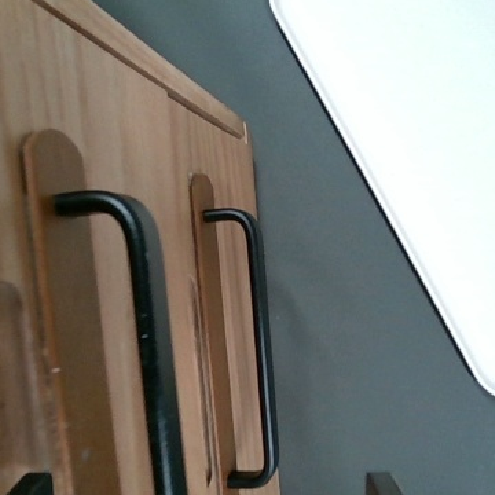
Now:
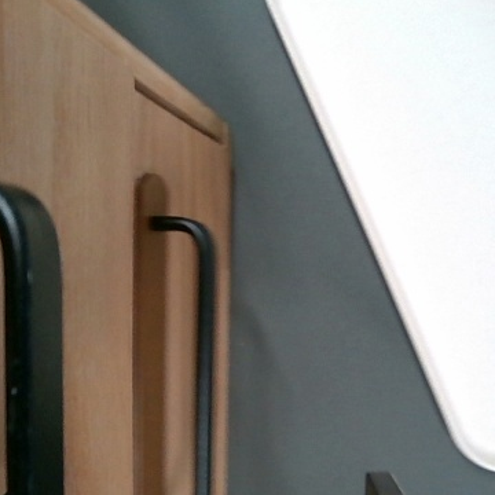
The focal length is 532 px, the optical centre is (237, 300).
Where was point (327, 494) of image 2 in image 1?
[368, 441]
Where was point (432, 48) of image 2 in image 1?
[423, 38]
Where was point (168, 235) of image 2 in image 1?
[216, 226]
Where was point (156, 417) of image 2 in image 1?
[223, 380]
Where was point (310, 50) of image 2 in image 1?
[314, 49]
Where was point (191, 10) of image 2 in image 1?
[203, 23]
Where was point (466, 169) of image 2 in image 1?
[464, 141]
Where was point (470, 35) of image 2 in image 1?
[456, 22]
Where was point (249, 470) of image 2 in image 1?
[296, 429]
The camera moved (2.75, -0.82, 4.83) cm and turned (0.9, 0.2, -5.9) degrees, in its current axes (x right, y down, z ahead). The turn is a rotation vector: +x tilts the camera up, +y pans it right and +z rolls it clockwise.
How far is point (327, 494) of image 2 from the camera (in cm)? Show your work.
In image 1: (368, 441)
Lens distortion: small
With the camera's turn undone = (368, 441) rotated by (-0.9, -0.2, 5.9) degrees = (351, 463)
Parallax in y = 463 − 494 = -31 px
Pixels from centre = 463 − 300 = 163 px
Depth = (focal length × move down − pixels from centre × move ahead) / parallax = (532 × (-0.82) − 163 × 4.83) / (-31) = (-436.24 − 787.29) / (-31) = -1223.53 / (-31) = 39.5 cm
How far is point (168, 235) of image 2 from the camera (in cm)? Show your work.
In image 1: (216, 226)
Lens distortion: small
With the camera's turn undone = (216, 226) rotated by (-0.9, -0.2, 5.9) degrees = (221, 233)
Parallax in x = 221 − 168 = 53 px
Pixels from centre = 221 − 237 = -16 px
Depth = (focal length × move right − pixels from centre × move ahead) / parallax = (532 × 2.75 − (-16) × 4.83) / 53 = (1463 − (-77.28)) / 53 = 1540.28 / 53 = 29.1 cm
